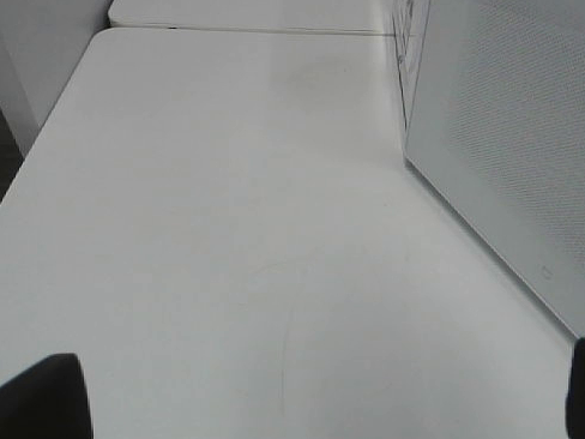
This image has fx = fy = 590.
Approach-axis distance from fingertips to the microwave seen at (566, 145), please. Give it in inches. 9.9 in
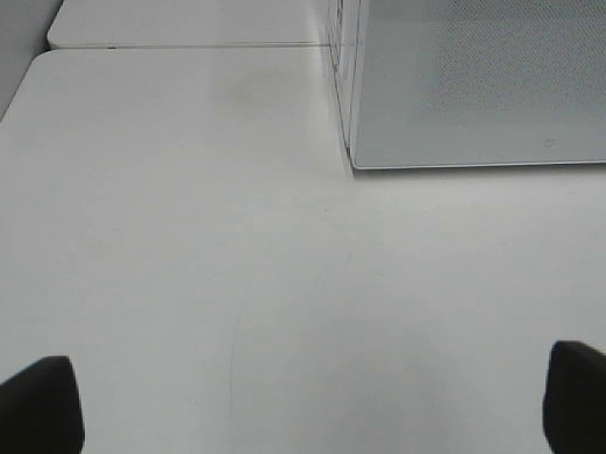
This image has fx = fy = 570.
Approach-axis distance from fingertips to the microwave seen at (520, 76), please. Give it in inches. 15.0 in
